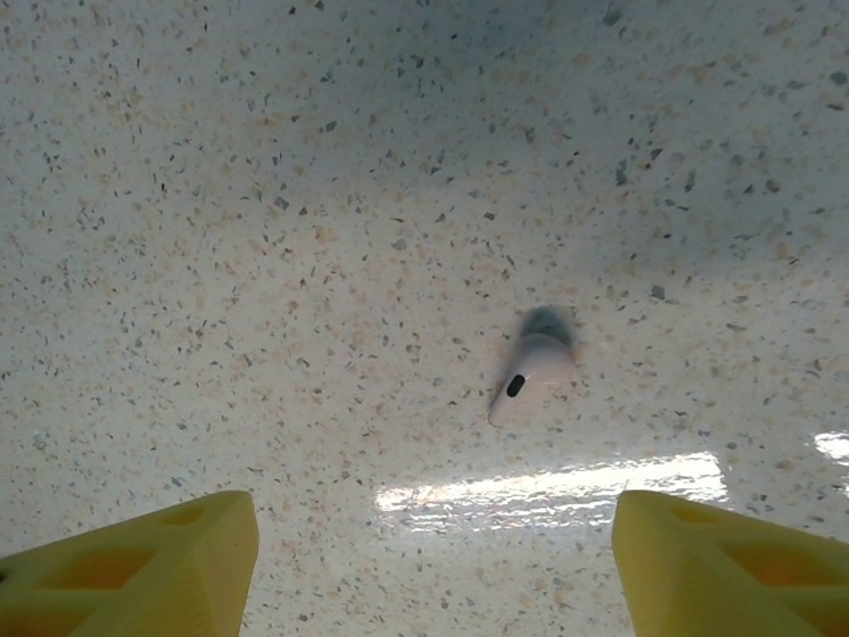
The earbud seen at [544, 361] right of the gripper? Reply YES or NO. YES
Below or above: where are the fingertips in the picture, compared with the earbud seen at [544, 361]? below
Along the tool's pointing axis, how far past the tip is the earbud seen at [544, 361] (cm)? 5.1
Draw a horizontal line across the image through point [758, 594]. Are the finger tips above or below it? above
